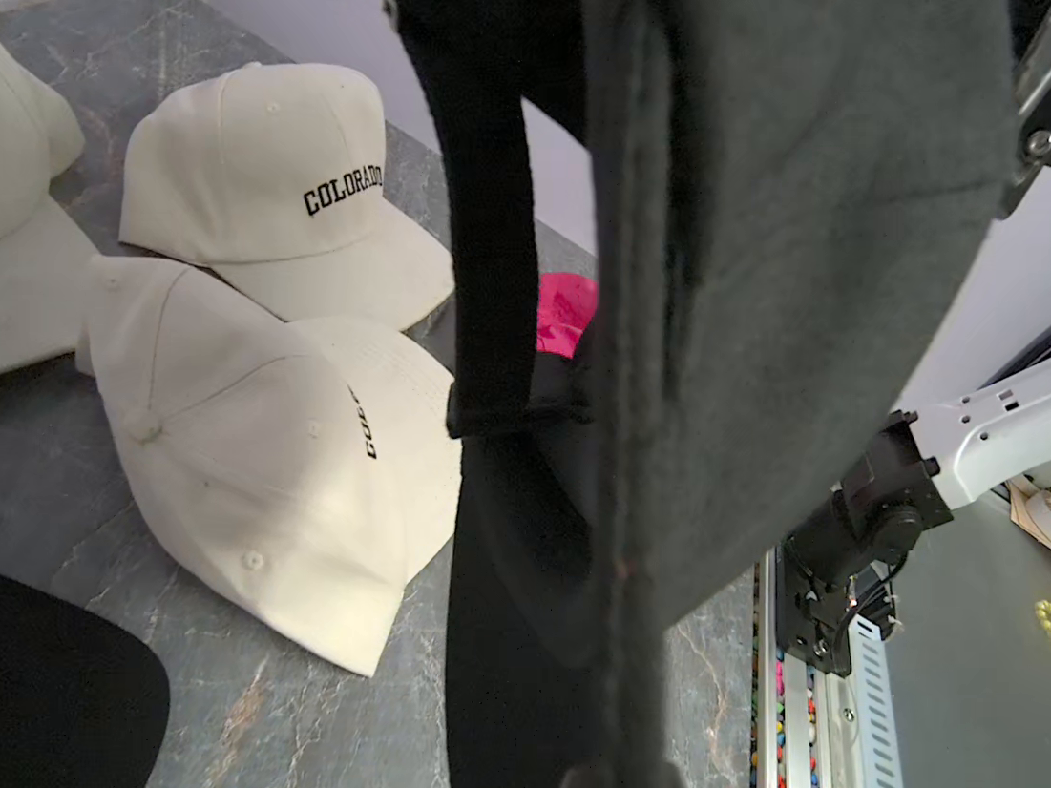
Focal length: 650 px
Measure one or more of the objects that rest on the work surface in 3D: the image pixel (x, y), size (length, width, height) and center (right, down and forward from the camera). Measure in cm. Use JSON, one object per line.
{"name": "white baseball cap", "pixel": [305, 472], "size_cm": [20.1, 18.4, 9.1], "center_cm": [-10.9, 3.2, 37.4]}

